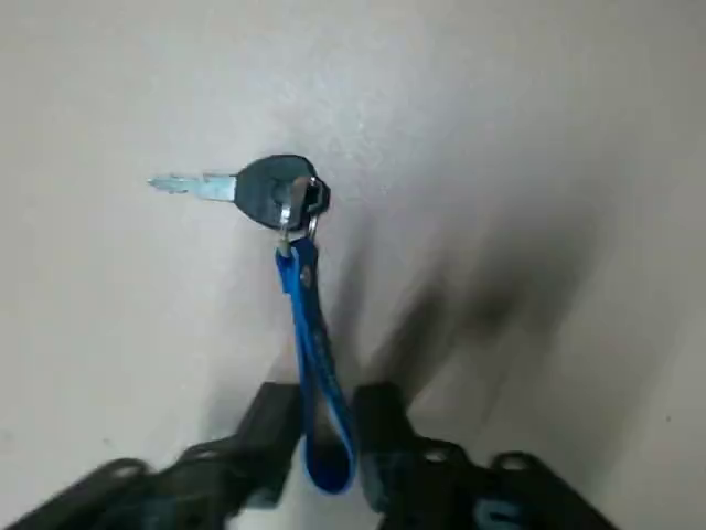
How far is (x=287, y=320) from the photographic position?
0.543 feet

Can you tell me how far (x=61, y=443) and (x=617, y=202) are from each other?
0.786 feet

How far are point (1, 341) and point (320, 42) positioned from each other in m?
0.172

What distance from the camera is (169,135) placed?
0.158 metres

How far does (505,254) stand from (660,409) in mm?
87

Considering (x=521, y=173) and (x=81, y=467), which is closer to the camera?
(x=521, y=173)

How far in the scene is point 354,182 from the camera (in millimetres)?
158

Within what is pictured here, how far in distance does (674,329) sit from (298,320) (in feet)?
0.467

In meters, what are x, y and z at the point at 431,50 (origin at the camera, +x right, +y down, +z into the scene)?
(0.027, -0.078, 0.151)

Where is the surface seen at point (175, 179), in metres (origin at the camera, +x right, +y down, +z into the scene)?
(-0.068, -0.034, 0.160)

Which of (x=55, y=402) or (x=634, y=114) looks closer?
(x=634, y=114)

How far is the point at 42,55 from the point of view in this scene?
0.511ft

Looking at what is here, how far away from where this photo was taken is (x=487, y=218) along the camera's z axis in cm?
15.8

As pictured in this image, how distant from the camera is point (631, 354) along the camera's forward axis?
0.534 ft

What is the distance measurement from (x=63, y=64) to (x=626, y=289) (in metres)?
0.226

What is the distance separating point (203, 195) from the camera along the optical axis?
0.527ft

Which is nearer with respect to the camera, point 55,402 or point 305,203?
point 305,203

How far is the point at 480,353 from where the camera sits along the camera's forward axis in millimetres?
165

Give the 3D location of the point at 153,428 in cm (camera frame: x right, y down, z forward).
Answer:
(-8.3, 6.5, 17.3)

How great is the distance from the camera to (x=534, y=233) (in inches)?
6.23
